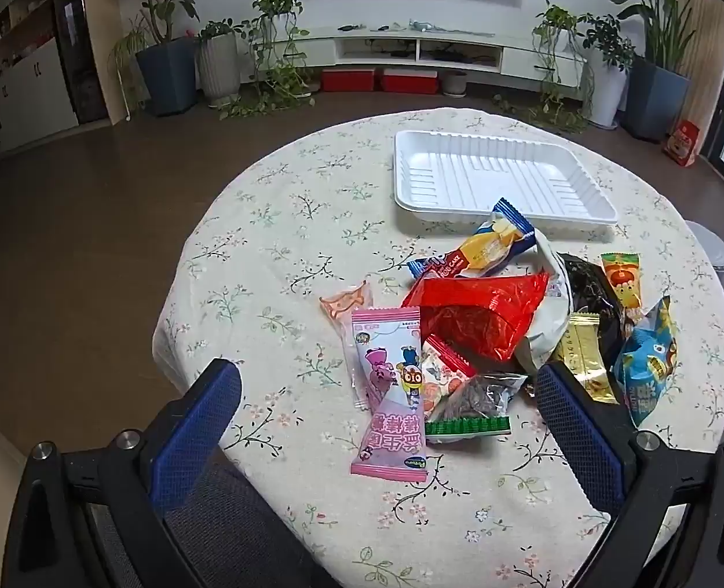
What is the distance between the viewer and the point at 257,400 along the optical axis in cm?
25.4

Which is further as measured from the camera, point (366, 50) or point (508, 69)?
point (366, 50)

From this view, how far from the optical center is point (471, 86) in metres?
1.95

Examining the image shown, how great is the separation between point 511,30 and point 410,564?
97.91 inches

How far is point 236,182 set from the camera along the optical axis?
466 millimetres

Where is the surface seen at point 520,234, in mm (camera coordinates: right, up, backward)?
(155, 56, -321)

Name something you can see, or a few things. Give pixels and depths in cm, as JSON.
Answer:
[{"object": "red foil packet", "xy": [473, 312], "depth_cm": 24.0}, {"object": "blue-and-yellow cake bar", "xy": [492, 243], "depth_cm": 31.4}, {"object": "round counter", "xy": [258, 237], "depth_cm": 38.0}, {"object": "pink cartoon-printed packet", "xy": [389, 393], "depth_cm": 23.8}]

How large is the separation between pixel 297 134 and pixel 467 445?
5.537 ft

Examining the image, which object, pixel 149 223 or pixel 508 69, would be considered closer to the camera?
pixel 149 223

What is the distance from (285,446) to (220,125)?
2.03 m

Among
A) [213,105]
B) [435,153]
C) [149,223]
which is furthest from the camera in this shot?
[213,105]

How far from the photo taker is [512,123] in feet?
1.88

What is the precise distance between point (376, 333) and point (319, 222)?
182 millimetres

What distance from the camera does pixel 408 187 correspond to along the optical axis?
408 mm

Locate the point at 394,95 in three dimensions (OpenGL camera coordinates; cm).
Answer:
(18.5, 119.2, -191.7)

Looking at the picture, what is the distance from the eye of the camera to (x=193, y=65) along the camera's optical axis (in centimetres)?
184.6

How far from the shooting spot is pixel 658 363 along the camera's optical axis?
7.44 inches

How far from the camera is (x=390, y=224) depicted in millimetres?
387
